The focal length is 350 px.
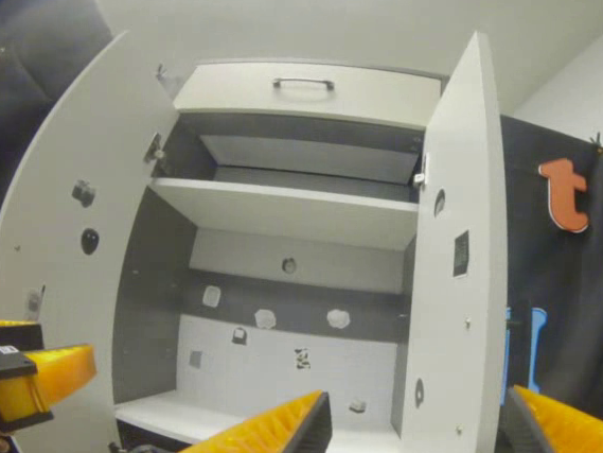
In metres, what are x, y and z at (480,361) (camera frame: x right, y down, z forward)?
(0.115, 0.104, 0.188)

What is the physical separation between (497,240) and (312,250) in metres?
0.589

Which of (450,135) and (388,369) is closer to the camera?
(450,135)

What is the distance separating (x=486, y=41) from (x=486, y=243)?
0.962 feet

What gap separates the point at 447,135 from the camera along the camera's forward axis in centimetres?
39.3

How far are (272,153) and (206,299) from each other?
40.7cm

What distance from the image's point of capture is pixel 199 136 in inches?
28.14

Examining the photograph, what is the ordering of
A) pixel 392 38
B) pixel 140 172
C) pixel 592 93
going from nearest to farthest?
1. pixel 140 172
2. pixel 592 93
3. pixel 392 38

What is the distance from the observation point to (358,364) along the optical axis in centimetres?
69.2

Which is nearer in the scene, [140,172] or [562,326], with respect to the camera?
[140,172]

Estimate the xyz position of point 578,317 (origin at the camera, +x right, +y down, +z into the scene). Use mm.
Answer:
(751, 288, 678)

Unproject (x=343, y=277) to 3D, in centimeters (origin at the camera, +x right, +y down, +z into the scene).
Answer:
(9.5, 13.1, 76.1)

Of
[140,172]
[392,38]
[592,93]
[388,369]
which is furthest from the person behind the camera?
[392,38]

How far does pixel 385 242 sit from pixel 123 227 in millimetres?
532

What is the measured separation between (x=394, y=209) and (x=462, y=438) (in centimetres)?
42.8

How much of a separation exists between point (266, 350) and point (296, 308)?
5.14 inches

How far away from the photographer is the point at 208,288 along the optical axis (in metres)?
0.777

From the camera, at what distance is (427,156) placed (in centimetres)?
51.0

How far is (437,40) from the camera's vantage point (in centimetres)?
161.6

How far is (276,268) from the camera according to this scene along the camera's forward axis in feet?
2.559

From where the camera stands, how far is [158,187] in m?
0.603

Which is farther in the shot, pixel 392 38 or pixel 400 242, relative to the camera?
pixel 392 38

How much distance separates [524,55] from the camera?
151.9 centimetres
